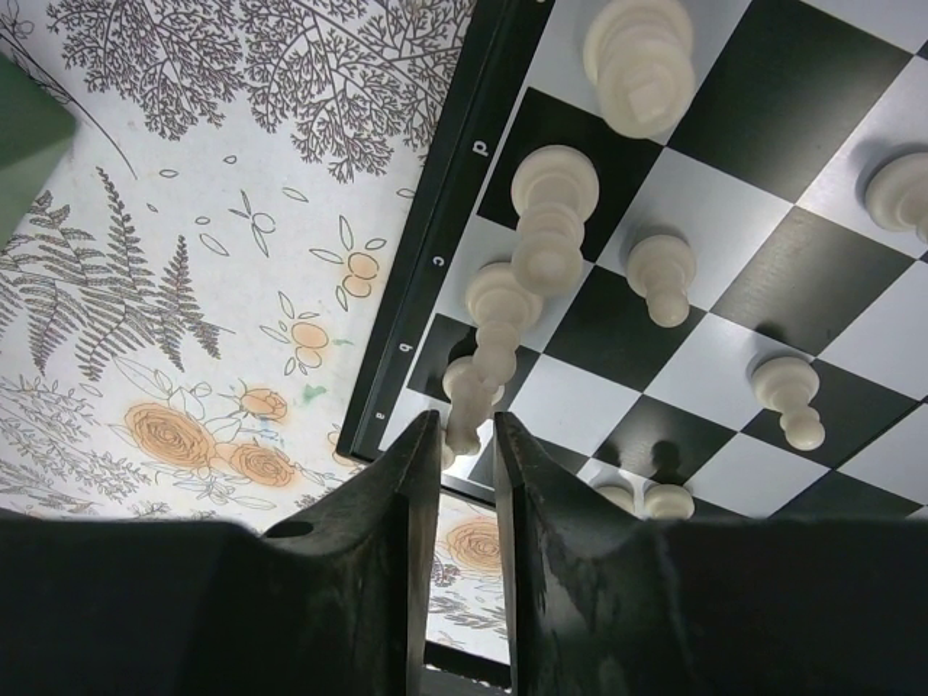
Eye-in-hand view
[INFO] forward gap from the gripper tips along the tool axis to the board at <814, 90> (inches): 1.1
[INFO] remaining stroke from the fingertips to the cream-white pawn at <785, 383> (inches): 0.2
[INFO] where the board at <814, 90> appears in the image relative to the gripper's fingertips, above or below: above
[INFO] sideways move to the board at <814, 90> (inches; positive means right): 2.7
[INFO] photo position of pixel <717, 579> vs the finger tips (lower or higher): lower
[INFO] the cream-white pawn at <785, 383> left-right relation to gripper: right
